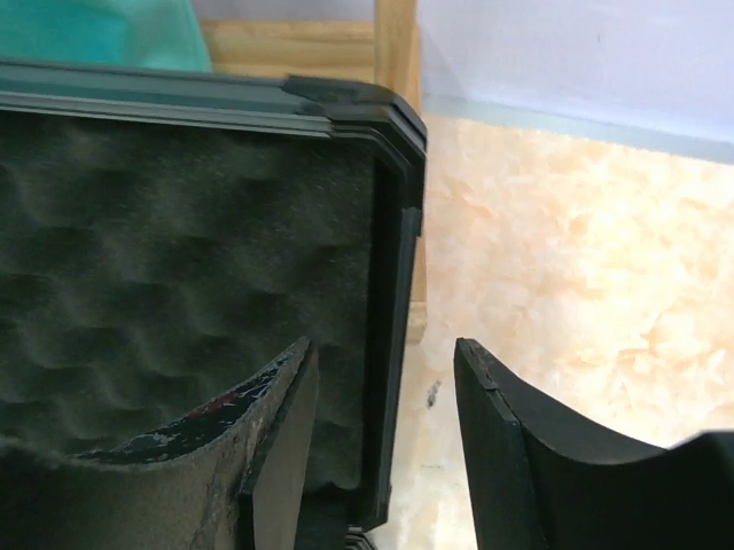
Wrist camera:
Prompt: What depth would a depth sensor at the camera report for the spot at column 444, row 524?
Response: 11.9 inches

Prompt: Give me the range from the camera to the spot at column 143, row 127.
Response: 6.1 inches

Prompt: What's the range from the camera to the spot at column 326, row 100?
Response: 5.9 inches

